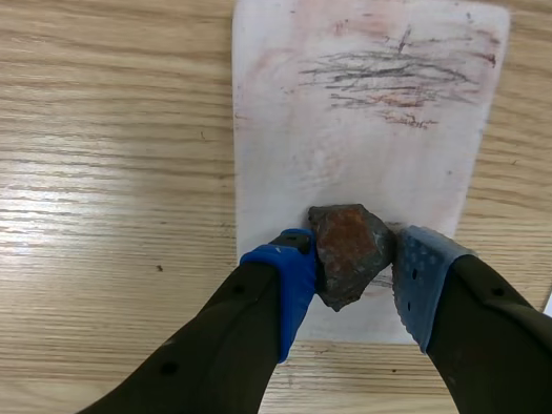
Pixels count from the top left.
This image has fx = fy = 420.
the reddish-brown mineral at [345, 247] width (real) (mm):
24
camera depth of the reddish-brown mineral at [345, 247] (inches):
5
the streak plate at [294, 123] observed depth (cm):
10
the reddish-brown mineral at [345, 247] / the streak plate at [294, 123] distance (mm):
42
